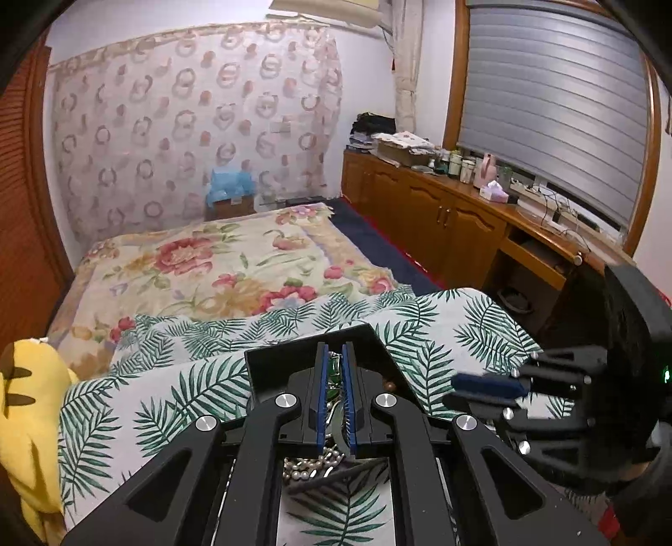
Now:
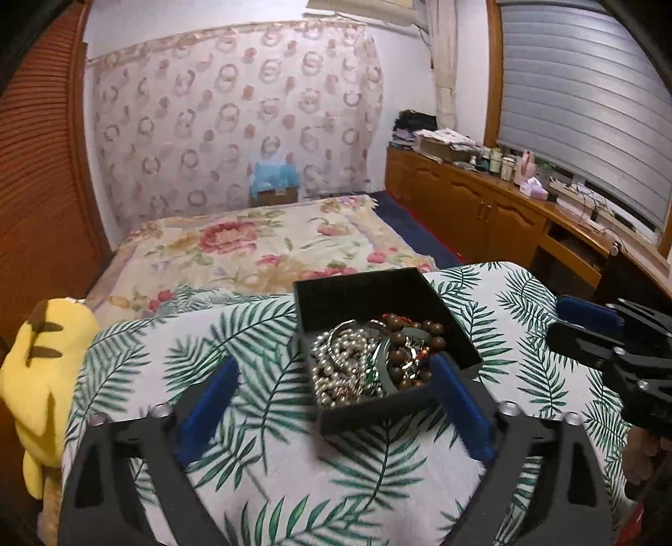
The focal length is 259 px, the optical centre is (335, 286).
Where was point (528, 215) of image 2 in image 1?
[488, 219]
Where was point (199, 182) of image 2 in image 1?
[155, 193]
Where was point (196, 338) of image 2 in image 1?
[160, 401]
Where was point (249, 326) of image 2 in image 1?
[207, 387]
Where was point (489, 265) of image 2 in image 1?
[448, 294]
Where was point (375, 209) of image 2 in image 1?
[331, 218]
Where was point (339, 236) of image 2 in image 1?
[295, 250]
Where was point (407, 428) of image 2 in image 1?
[366, 481]
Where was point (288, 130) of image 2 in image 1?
[244, 136]
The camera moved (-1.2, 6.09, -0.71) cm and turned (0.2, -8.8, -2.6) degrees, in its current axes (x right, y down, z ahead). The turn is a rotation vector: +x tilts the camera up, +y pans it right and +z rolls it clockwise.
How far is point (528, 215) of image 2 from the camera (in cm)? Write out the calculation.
In image 1: (488, 219)
Lens distortion: too large to triangulate
Depth by eye ≈ 99.9 cm
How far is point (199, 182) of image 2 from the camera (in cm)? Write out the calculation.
In image 1: (155, 193)
Lens distortion: too large to triangulate
Depth by eye ≈ 166.1 cm
